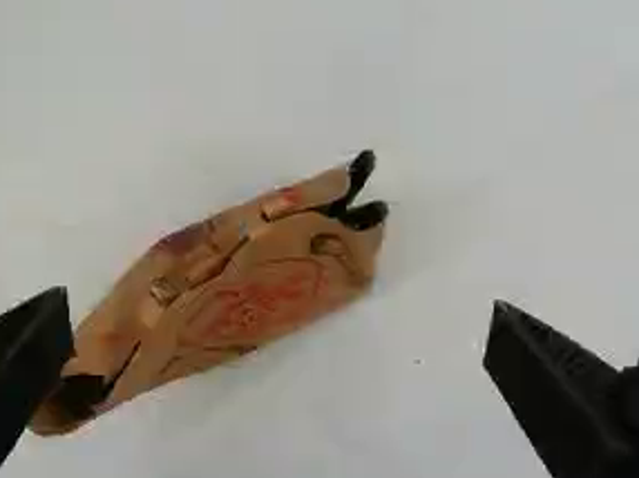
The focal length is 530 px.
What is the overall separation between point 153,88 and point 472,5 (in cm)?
50.4

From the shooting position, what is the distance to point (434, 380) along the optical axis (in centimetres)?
80.5

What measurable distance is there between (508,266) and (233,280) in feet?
1.536

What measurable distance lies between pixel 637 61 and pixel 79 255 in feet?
2.913

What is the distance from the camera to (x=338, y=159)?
0.798 metres

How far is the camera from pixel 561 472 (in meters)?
0.147

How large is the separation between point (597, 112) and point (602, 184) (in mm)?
108

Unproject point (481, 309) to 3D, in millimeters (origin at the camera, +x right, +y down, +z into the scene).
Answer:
(232, 98, 809)

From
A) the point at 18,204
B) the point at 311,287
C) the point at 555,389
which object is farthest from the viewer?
the point at 18,204

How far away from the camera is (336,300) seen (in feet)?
2.285

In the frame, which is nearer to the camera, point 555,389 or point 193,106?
point 555,389

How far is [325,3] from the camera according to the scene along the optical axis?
79.5 centimetres

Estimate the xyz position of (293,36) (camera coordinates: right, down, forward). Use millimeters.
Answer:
(-41, -311, 792)

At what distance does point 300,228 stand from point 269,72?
39.2 centimetres

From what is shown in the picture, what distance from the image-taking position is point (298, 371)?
79.3 cm

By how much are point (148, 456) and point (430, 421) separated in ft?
1.335

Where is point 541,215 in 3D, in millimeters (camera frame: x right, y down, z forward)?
(324, -38, 814)

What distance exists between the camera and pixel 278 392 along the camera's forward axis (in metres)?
0.792

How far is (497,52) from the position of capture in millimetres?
809

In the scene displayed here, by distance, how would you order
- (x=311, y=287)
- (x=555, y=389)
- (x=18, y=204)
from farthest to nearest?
(x=18, y=204) → (x=311, y=287) → (x=555, y=389)

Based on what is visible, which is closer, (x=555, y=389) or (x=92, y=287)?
(x=555, y=389)

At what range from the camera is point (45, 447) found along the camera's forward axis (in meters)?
0.767
